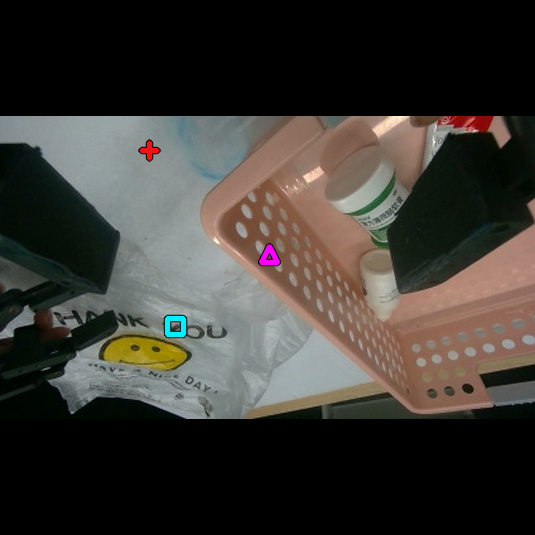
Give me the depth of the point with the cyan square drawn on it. 334 millimetres
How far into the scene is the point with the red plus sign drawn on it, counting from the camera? 183 millimetres
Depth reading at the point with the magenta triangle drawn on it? 152 millimetres
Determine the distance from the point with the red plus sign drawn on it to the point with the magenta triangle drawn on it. 112 millimetres
